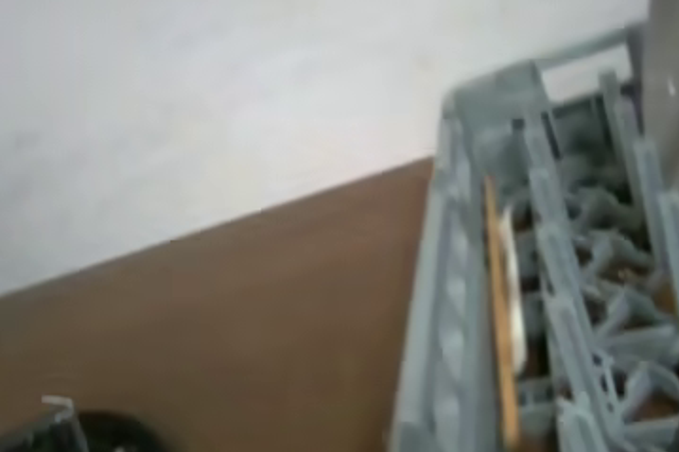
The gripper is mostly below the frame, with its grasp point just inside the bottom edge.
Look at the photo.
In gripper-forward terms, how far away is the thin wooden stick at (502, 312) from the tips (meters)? 0.213 m
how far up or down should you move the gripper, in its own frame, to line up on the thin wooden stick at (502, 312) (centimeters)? 11.8 cm down
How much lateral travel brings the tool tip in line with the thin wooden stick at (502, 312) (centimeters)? 6.7 cm right
